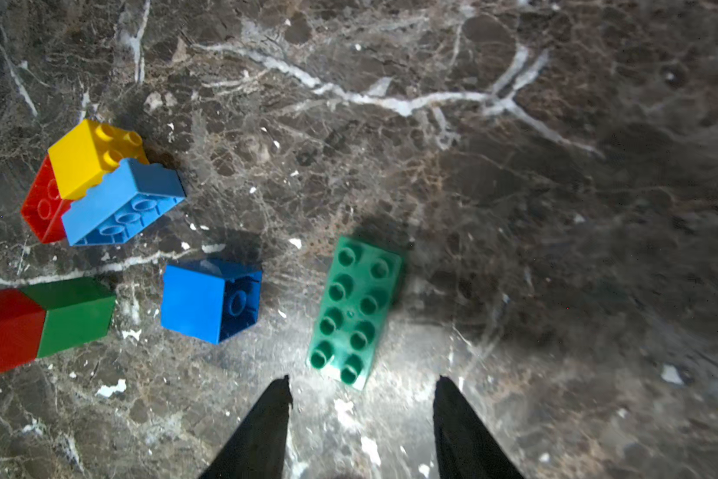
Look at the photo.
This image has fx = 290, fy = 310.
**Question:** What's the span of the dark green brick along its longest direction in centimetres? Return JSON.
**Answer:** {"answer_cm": 6.1}

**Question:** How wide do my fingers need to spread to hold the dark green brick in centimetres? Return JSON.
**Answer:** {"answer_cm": 3.2}

